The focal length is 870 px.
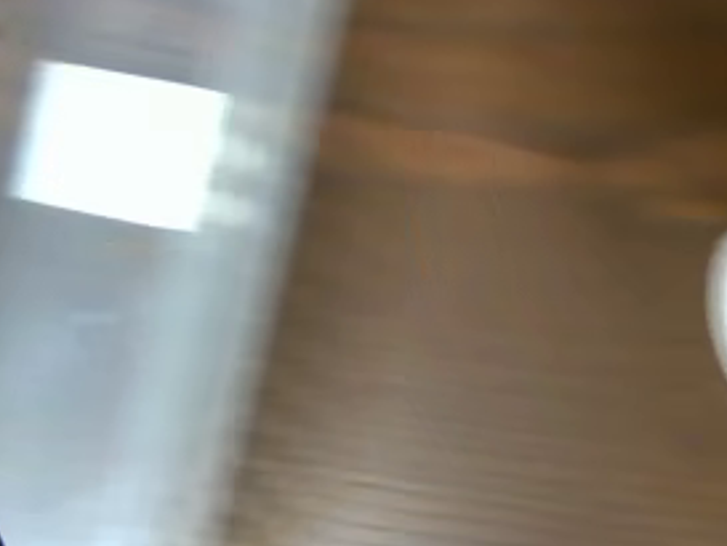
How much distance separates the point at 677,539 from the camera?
9.55 inches

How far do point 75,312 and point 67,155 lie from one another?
0.050m

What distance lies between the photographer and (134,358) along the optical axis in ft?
0.887

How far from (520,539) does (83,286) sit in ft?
0.504

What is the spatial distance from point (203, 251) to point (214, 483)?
2.78 inches

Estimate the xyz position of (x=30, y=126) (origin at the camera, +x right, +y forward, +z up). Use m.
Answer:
(-0.106, 0.278, 0.047)

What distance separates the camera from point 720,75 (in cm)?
24.5

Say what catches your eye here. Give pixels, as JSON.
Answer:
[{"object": "clear basket", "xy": [6, 270]}]

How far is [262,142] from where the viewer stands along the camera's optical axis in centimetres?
26.6

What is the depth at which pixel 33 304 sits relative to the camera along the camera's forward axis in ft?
0.906

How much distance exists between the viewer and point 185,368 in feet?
0.878

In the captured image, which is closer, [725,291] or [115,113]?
[725,291]

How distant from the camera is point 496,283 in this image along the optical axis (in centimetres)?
25.3

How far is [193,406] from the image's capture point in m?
0.267

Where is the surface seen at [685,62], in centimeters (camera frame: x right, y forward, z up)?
(9.4, 24.7, 6.1)

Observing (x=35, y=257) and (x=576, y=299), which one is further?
(x=35, y=257)
